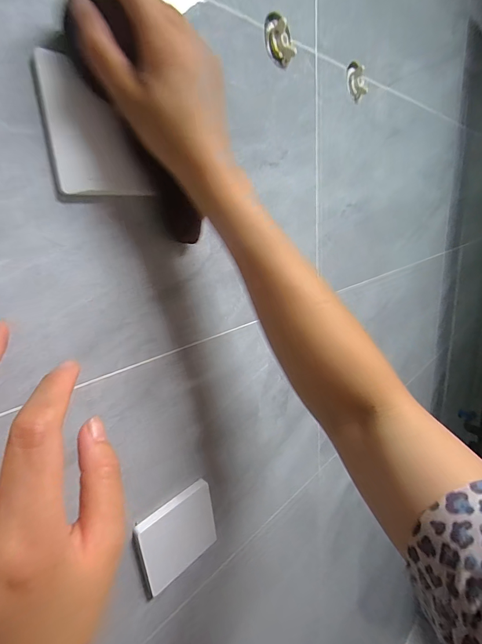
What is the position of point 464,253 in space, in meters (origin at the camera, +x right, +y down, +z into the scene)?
(0.967, -0.296, 1.439)

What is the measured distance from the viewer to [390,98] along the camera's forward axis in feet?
1.776

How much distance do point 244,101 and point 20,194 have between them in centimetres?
23.2

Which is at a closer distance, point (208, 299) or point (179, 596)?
point (208, 299)

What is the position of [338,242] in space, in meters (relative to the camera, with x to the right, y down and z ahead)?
(0.144, -0.118, 0.496)

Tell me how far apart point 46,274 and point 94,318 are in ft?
0.153

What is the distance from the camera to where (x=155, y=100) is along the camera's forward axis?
0.203 meters

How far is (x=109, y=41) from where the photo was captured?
196 mm

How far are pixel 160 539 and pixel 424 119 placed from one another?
0.806 m

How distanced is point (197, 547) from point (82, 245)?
1.115 feet

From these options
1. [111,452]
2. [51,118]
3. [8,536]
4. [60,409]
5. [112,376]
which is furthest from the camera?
[112,376]

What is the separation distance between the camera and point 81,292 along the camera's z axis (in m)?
0.256

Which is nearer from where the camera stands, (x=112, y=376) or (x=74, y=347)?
(x=74, y=347)

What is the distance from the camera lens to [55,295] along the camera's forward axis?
244 mm

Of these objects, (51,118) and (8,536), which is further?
(51,118)

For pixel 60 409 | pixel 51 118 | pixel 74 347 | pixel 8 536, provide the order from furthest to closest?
pixel 74 347 → pixel 51 118 → pixel 60 409 → pixel 8 536

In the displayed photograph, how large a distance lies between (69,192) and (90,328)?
0.101m

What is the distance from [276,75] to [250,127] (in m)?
0.072

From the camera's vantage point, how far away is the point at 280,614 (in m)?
0.582

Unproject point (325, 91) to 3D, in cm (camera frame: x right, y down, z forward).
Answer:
(10.6, -28.8, 41.7)

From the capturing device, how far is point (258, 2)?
322mm

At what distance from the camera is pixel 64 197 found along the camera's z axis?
0.234 metres

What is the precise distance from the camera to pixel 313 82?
1.319 ft
